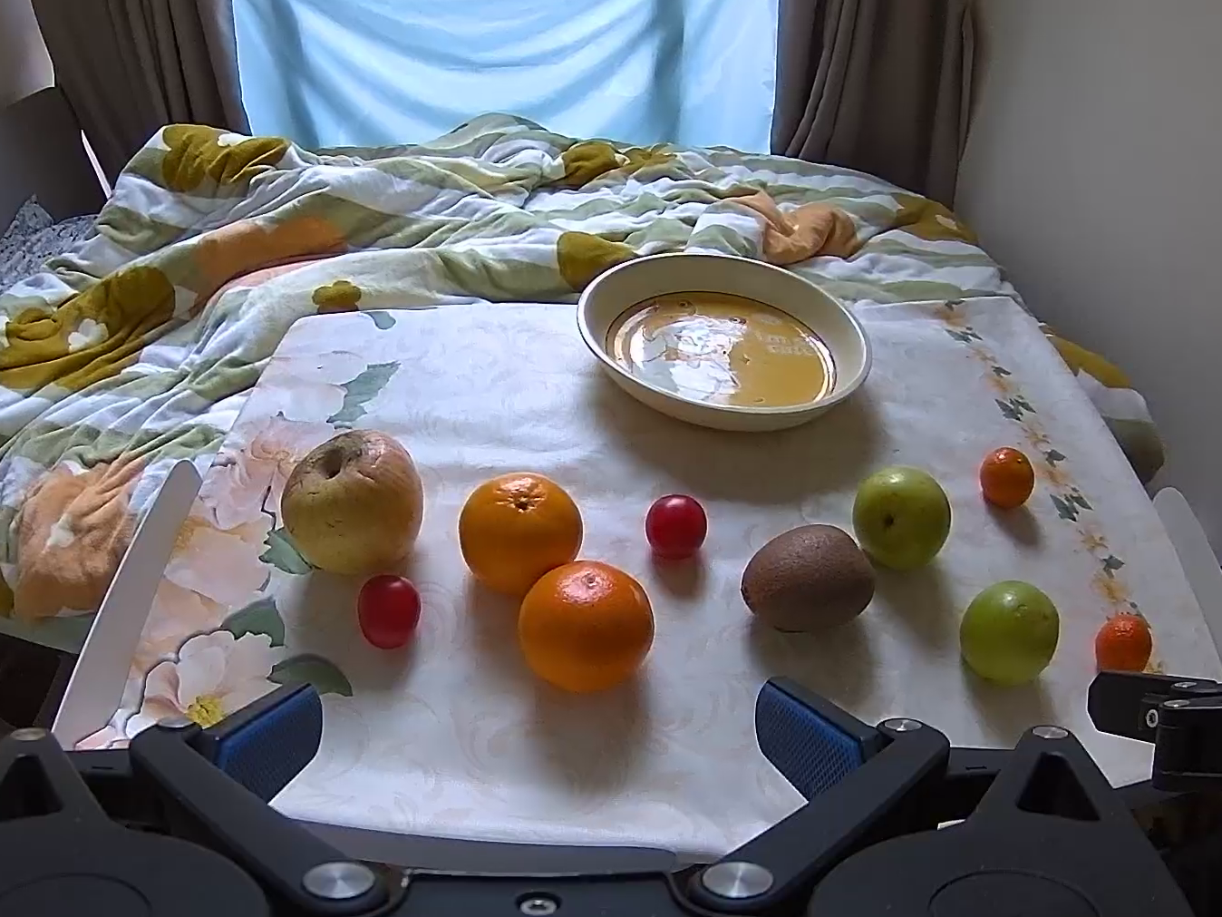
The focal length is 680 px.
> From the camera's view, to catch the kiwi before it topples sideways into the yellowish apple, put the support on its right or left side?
Left
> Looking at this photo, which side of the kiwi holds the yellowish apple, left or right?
Left
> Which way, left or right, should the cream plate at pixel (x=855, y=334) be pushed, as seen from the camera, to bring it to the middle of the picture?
Left
